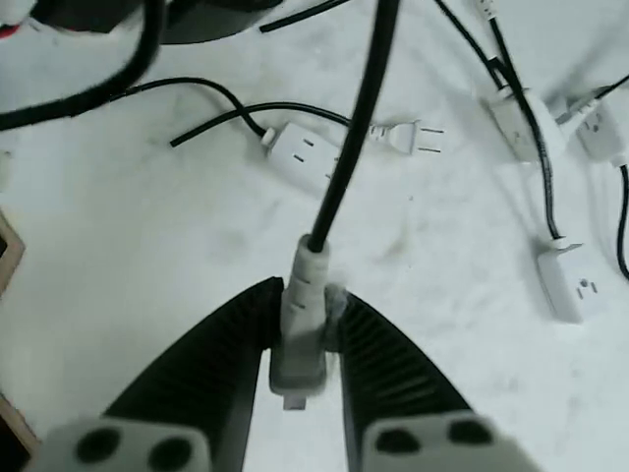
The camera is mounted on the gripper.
Please, the length of the plug at (573, 289)?
[A] 2.1 in
[B] 8.1 in
[C] 4.1 in
-> A
Estimate the distance from the camera to the plug at (573, 289).
[A] 11.3 in
[B] 6.7 in
-> A
